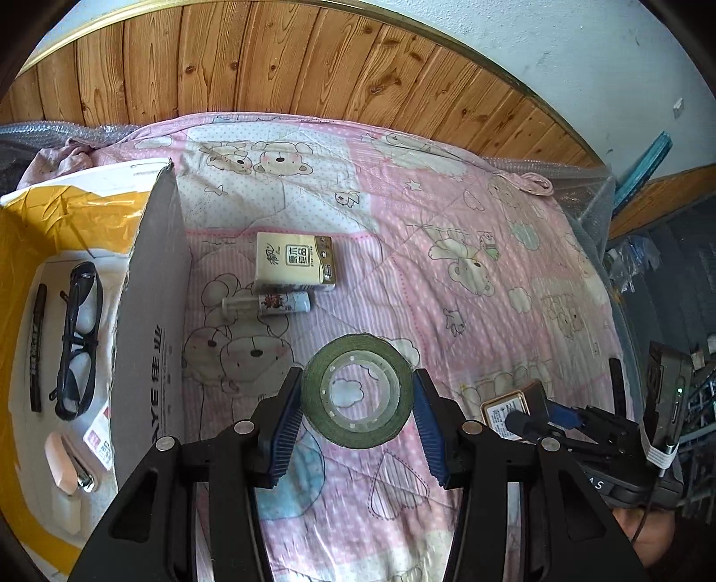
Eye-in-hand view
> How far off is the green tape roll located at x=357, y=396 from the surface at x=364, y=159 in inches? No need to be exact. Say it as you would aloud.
Thirteen inches
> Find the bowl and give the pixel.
Not in this picture
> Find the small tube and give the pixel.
x=269, y=305
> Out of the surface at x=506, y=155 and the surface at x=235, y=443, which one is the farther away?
The surface at x=506, y=155
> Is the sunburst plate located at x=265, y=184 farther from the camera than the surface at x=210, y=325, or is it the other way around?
Not in view
